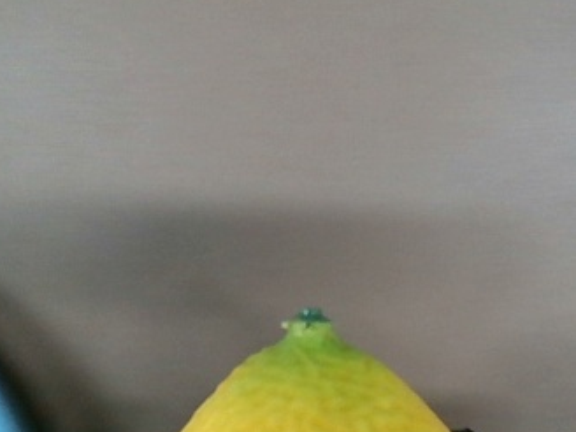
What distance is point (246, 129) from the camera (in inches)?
8.70

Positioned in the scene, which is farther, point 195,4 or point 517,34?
point 195,4

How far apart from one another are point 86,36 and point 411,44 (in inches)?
4.22

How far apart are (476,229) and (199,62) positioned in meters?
0.104

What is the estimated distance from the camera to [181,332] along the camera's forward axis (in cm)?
22.9

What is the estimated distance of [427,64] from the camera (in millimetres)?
207

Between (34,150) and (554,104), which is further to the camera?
(34,150)

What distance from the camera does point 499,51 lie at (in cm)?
20.1

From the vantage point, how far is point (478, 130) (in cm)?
20.4

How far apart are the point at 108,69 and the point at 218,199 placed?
0.057 meters

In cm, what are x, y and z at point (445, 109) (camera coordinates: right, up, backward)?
(4.9, 3.3, -20.6)

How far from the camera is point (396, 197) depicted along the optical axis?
8.29 inches

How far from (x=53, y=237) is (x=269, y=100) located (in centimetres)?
8.6

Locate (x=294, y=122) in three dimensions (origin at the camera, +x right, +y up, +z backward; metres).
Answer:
(0.002, 0.030, -0.217)

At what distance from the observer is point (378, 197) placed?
8.34 inches

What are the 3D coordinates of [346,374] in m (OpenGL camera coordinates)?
(0.010, -0.027, -0.117)

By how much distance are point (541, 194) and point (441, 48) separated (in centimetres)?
5.5

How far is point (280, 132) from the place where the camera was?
0.219 m

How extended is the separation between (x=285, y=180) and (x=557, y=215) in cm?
8.6

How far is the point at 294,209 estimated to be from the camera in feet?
0.716

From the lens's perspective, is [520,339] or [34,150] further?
[34,150]
